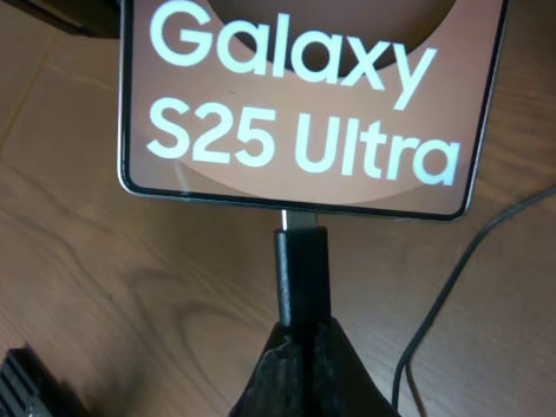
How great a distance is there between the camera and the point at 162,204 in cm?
47.5

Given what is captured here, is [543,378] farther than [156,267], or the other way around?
[156,267]

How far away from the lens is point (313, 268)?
3.34 inches

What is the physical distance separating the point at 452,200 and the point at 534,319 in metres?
0.227

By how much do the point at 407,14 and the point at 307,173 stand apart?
37 millimetres

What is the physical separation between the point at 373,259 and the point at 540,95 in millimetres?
181

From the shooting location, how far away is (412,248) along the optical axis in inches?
11.98

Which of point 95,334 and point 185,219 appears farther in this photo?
point 95,334

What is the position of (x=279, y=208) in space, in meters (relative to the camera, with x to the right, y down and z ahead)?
(0.000, 0.000, 0.082)

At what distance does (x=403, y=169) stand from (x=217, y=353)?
344 millimetres

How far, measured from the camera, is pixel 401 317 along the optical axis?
29.5 centimetres

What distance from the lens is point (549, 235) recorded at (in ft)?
0.839

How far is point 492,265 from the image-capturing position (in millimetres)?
270

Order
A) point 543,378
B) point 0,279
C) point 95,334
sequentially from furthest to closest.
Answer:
point 0,279 > point 95,334 > point 543,378

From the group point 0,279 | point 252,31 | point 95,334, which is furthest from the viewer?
point 0,279

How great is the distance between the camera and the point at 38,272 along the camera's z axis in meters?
0.582

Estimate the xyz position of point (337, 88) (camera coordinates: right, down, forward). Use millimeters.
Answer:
(12, -24, 76)

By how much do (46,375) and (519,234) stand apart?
569 millimetres

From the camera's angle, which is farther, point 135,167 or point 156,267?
point 156,267

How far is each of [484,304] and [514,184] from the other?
9.1 cm

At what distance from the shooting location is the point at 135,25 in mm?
72

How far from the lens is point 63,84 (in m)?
0.695

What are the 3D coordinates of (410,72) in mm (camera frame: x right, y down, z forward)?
(27, -28, 77)
